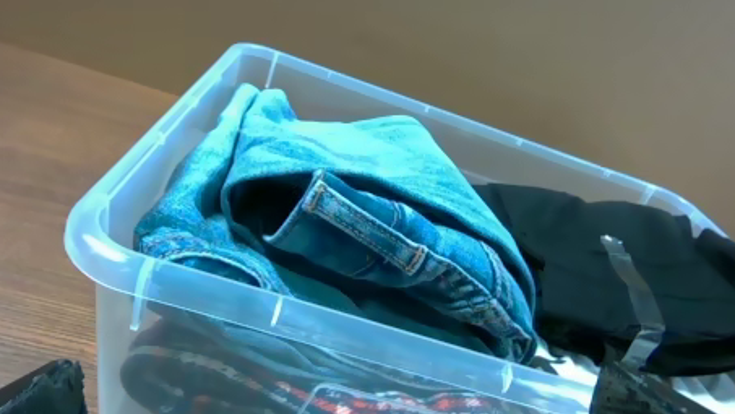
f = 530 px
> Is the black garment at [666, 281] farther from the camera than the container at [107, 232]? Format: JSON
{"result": true}
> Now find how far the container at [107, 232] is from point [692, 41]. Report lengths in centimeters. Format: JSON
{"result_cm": 62.5}
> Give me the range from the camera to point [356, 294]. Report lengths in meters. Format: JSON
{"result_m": 0.232}
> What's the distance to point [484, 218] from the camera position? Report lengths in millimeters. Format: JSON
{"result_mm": 259}
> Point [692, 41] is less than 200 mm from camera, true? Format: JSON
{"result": false}
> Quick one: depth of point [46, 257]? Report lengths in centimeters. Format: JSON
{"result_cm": 32.0}
